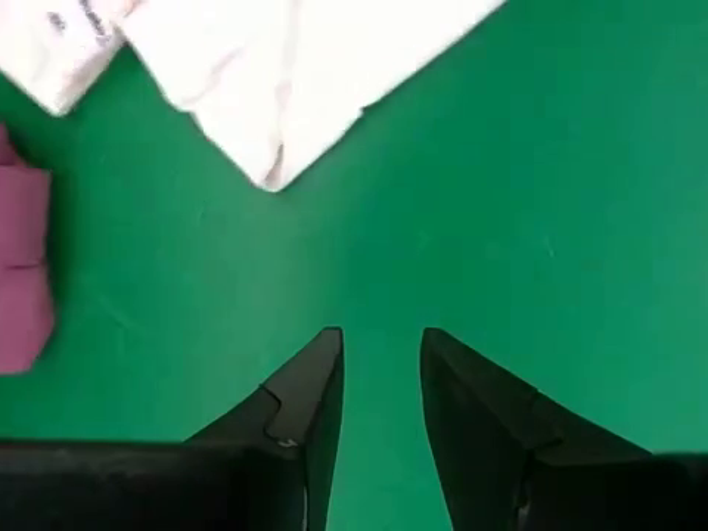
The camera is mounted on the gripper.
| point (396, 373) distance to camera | 10.3 inches. |
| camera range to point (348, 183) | 9.8 inches. |
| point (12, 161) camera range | 9.4 inches. |
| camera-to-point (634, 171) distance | 9.7 inches. |
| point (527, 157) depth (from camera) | 9.7 inches. |
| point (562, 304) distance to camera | 10.0 inches. |
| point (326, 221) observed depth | 9.9 inches. |
